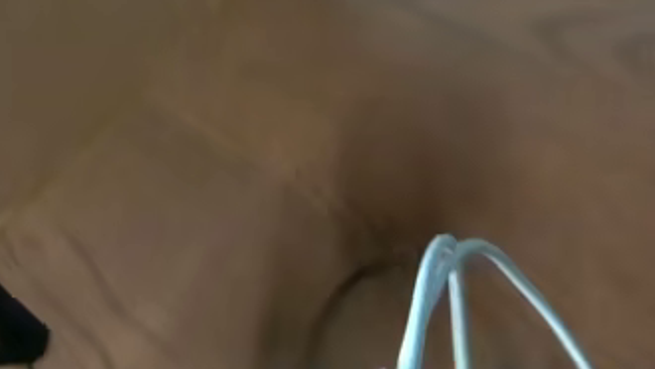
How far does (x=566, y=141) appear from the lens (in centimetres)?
49.2

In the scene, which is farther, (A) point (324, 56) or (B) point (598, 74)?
(A) point (324, 56)

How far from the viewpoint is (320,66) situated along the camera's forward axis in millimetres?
722

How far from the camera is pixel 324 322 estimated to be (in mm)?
515

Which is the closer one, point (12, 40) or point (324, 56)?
point (324, 56)

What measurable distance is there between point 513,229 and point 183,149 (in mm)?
430

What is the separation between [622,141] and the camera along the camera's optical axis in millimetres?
464

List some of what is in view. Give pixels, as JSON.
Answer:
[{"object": "thin white cord", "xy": [459, 330]}]

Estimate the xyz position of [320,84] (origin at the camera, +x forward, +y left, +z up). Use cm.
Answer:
(70.2, 0.5, 10.7)

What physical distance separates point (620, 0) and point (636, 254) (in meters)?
0.25

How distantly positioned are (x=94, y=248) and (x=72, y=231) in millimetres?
64

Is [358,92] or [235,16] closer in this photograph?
[358,92]

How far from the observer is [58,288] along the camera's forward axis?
0.73 metres

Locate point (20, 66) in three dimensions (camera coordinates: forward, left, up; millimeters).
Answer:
(842, 378, 146)

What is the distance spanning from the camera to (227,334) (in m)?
0.56

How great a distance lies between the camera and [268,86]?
751 millimetres

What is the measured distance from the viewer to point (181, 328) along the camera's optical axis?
0.60 m

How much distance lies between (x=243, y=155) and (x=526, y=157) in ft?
1.04
